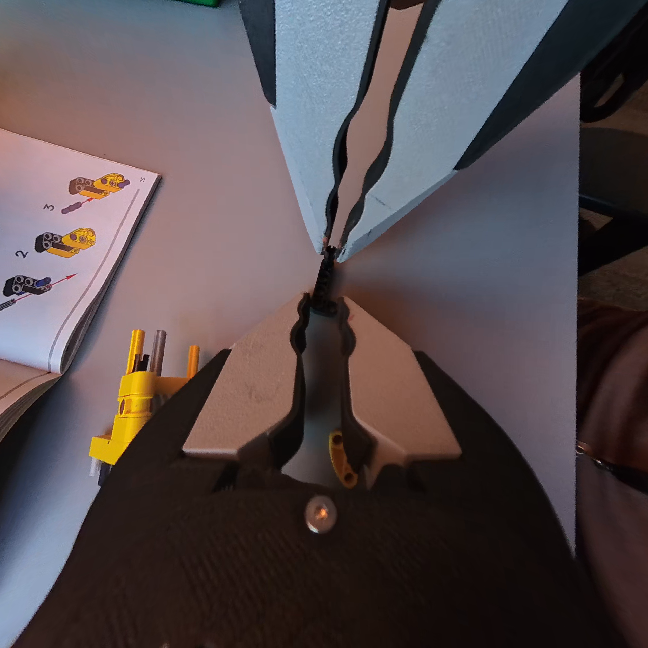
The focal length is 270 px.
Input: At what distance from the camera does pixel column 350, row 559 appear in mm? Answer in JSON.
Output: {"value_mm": 44}
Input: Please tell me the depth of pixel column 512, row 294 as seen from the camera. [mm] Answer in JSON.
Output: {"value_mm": 168}
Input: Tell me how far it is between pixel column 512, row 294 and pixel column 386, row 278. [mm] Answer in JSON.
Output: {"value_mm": 80}
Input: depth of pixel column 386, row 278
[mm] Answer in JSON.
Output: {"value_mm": 162}
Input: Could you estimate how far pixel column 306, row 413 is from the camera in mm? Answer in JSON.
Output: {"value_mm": 141}
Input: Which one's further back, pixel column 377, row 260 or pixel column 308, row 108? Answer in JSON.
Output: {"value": "pixel column 377, row 260"}
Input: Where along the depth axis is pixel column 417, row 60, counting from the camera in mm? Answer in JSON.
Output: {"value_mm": 67}
